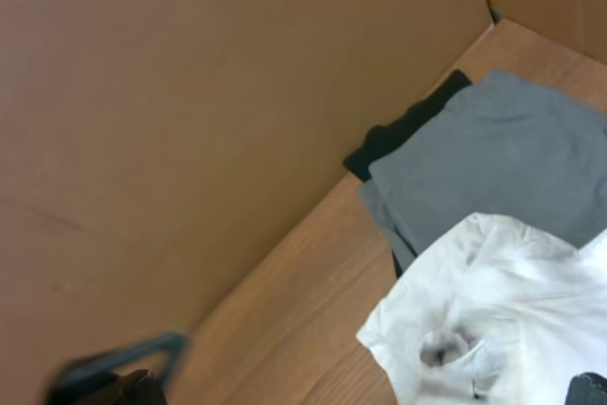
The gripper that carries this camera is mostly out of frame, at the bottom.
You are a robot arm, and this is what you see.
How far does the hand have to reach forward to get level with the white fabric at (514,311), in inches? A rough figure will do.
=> 13 inches
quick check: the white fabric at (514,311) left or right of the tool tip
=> right
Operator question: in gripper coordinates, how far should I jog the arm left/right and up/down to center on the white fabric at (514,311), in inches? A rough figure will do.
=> right: 6 inches / down: 8 inches
